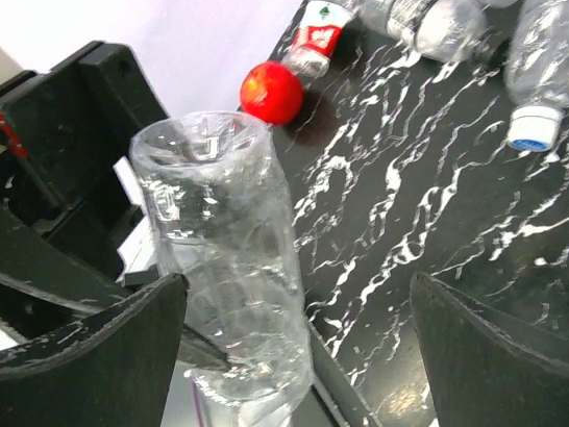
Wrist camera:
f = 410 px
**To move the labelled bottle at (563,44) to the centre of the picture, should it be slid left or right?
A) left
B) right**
A

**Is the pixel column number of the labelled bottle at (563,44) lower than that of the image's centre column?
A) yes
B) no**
B

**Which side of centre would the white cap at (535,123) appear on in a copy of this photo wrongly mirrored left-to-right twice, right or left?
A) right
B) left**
A

